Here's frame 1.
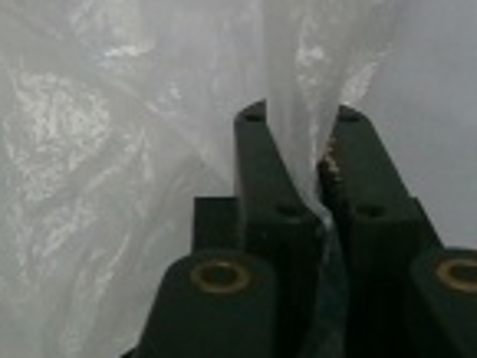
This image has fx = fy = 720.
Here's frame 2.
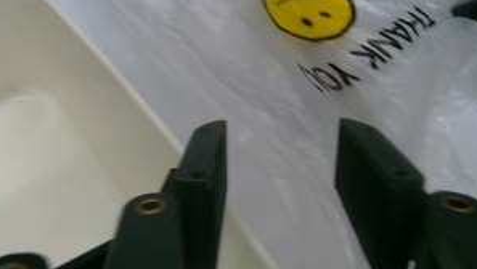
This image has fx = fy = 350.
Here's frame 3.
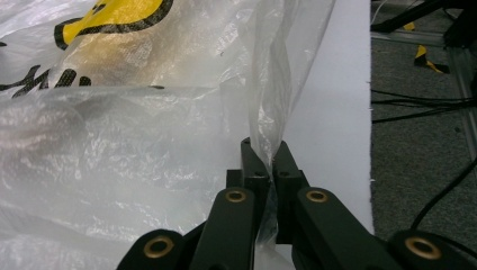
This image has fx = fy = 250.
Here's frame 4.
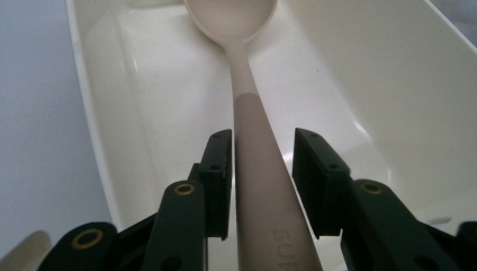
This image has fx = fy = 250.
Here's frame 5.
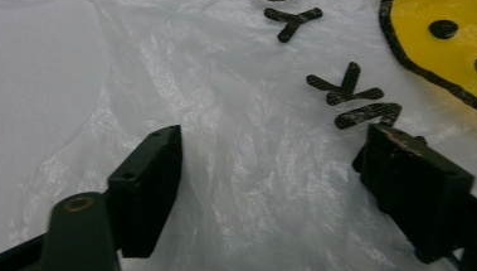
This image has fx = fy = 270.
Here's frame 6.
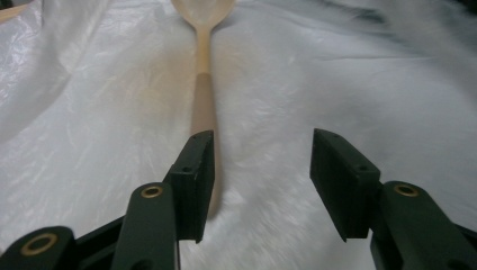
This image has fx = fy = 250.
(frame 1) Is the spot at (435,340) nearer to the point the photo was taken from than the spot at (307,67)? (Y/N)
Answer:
Y
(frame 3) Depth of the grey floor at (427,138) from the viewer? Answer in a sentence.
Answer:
I'd say 901 millimeters.
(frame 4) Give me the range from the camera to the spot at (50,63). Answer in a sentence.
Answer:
I'd say 198 millimeters.
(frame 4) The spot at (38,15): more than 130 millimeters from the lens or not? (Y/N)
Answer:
Y
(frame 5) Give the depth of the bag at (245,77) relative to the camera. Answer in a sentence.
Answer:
The depth is 136 millimeters.
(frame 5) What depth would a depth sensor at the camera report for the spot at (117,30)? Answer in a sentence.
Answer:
That's 153 millimeters.
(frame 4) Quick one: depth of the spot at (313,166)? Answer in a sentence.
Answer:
It's about 81 millimeters away.
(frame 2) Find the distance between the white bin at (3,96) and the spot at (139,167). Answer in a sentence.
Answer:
It comes to 127 millimeters.
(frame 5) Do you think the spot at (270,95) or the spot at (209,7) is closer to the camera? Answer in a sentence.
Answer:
The spot at (270,95) is the nearer one.
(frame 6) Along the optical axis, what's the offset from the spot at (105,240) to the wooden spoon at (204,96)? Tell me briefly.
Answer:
by 154 millimeters
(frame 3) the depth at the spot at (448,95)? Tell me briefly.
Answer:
Maybe 972 millimeters.
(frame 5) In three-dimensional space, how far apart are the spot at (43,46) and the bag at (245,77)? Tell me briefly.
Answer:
Close to 111 millimeters.
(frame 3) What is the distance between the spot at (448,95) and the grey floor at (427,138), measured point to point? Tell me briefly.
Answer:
Roughly 235 millimeters.
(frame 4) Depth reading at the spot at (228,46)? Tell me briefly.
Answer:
Depth: 208 millimeters.
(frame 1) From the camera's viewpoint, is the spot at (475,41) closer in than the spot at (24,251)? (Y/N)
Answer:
N
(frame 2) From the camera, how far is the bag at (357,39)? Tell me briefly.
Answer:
Roughly 330 millimeters.
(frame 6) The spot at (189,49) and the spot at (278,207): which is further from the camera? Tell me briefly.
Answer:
The spot at (189,49).
